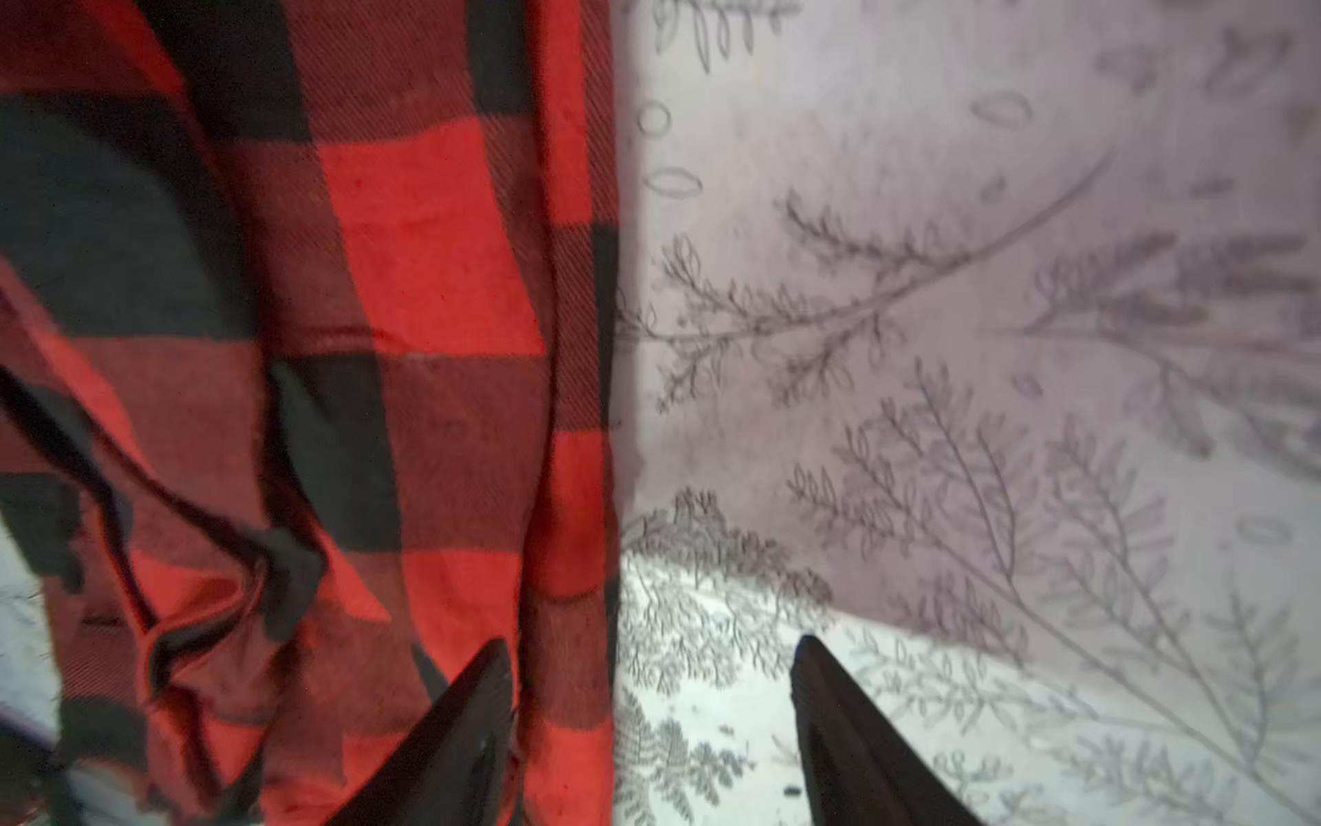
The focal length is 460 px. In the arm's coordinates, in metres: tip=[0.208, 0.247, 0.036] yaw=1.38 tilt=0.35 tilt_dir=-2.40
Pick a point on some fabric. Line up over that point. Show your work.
Fabric: at (309, 213)
Spot straight below the gripper: (676, 588)
Offset right in the image ≈ -0.066 m
Offset up in the image ≈ 0.083 m
Image right, in the arm's axes = (cos(yaw), sin(yaw)) = (cos(1.38), sin(1.38)) = (0.190, 0.982)
Image up, in the arm's axes = (-sin(yaw), cos(yaw)) = (-0.982, 0.190)
Move = offset right × image right + offset up × image up = -0.066 × (0.190, 0.982) + 0.083 × (-0.982, 0.190) = (-0.094, -0.049) m
Target = tip + move = (0.208, 0.247) + (-0.094, -0.049) = (0.114, 0.198) m
Length of the move = √((-0.094)² + (-0.049)²) = 0.106 m
Lined up before the move (within 0.02 m)? 0.106 ≥ 0.02, so no
